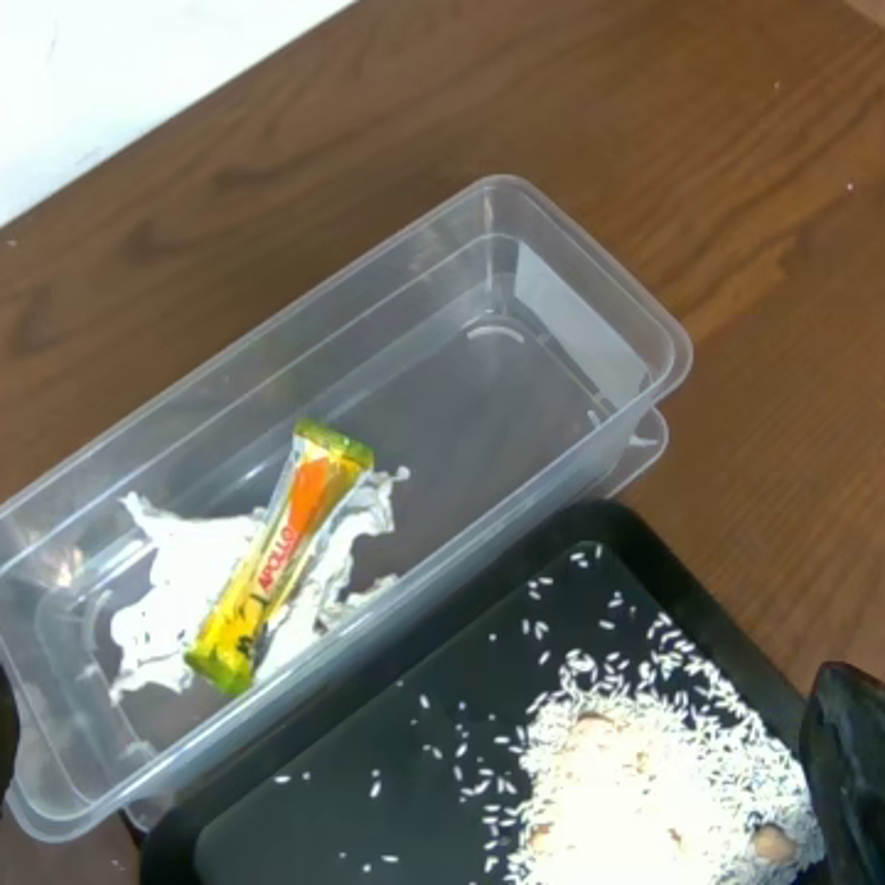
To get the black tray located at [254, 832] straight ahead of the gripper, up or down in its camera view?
down
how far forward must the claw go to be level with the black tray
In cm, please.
19
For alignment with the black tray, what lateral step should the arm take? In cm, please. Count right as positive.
-7
